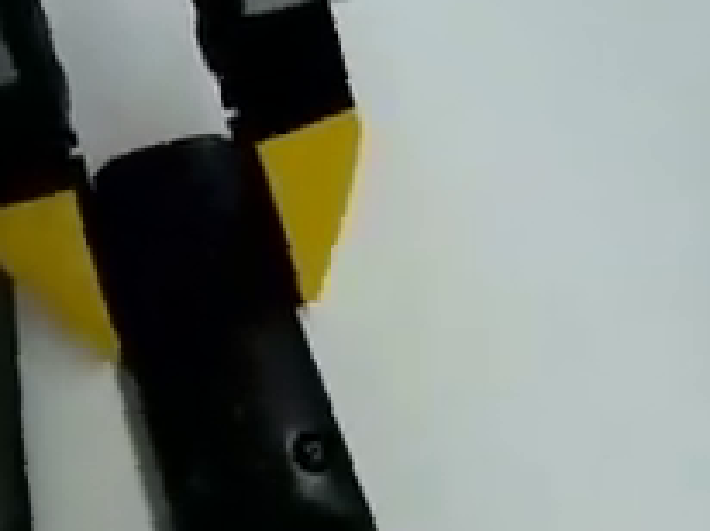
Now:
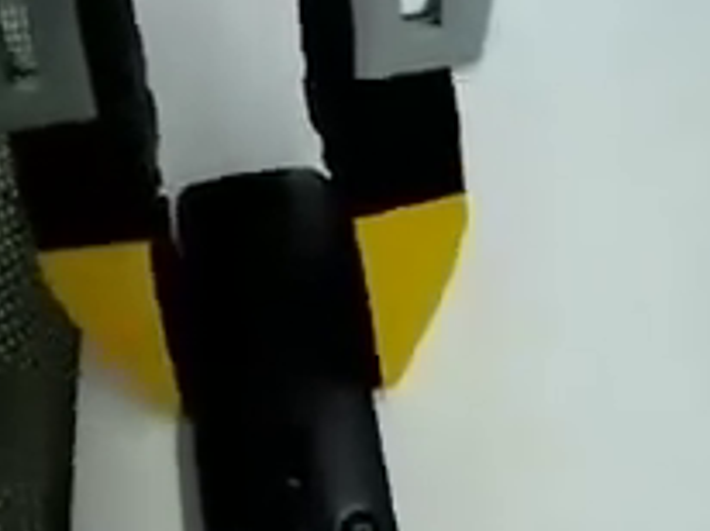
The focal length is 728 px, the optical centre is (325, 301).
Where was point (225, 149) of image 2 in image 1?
[134, 124]
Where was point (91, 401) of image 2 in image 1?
[33, 356]
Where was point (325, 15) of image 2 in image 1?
out of view
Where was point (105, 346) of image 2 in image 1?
[40, 297]
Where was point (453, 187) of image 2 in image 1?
[344, 104]
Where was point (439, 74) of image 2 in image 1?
[318, 3]
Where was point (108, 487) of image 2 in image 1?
[62, 443]
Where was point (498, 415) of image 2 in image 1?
[421, 323]
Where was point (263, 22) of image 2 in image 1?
[154, 6]
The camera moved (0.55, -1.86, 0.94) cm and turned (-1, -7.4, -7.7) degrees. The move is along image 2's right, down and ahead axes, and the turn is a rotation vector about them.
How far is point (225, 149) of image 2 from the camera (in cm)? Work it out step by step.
Same point in image 1: (134, 124)
Lens distortion: too large to triangulate
Estimated depth: about 18.9 cm
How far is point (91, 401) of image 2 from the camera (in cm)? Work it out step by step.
Same point in image 1: (33, 356)
Lens distortion: too large to triangulate
Estimated depth: about 16.0 cm
